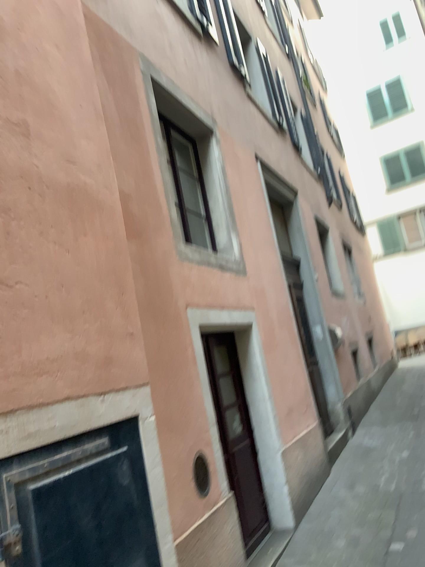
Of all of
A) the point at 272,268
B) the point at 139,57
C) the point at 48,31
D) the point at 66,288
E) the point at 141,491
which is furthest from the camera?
the point at 272,268

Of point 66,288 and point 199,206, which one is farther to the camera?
point 199,206

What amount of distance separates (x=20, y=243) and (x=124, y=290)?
59 centimetres

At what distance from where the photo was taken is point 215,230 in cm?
412

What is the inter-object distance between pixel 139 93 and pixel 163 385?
190cm

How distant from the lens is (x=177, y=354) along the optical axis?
2.73 metres

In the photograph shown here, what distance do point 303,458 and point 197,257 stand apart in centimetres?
218

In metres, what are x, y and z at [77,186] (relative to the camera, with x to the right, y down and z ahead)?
(-0.58, -0.41, 2.04)

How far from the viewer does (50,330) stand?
1.68 m

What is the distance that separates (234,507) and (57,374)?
1787 mm

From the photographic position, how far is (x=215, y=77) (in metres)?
4.89

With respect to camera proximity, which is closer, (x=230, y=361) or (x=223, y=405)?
(x=223, y=405)

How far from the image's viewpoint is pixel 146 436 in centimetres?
204

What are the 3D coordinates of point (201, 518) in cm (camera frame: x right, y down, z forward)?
(-6, 126, 254)

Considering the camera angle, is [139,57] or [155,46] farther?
[155,46]

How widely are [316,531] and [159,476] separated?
2165 millimetres

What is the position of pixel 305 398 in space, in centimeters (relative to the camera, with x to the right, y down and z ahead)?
(94, 120, 487)

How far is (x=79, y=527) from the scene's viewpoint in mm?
1575

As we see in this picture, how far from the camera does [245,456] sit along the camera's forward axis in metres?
3.79

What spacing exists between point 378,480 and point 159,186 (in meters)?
3.34

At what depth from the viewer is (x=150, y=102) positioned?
10.7ft

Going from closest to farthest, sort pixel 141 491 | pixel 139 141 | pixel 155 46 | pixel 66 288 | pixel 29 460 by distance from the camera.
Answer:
pixel 29 460 < pixel 66 288 < pixel 141 491 < pixel 139 141 < pixel 155 46

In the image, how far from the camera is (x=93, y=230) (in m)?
2.06
